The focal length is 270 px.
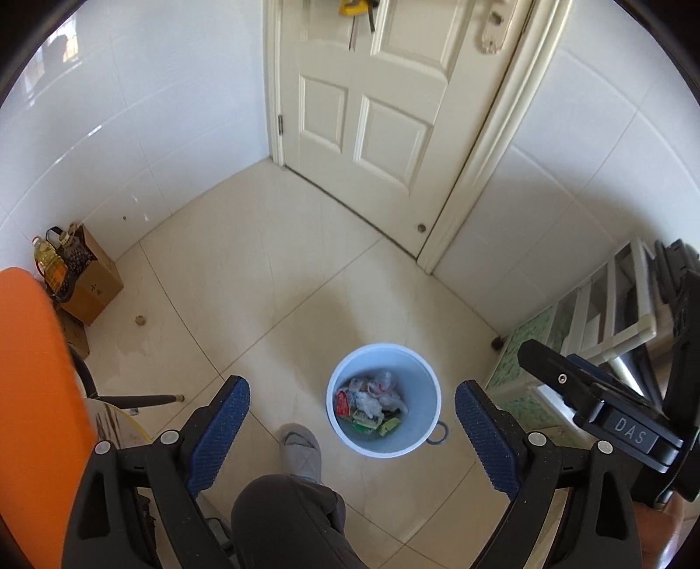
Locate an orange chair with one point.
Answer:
[35,394]

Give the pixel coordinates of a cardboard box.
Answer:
[94,285]

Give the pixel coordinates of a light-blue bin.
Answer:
[423,394]

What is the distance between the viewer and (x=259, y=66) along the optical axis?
62.3 centimetres

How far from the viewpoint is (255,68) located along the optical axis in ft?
2.028

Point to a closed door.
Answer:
[372,110]
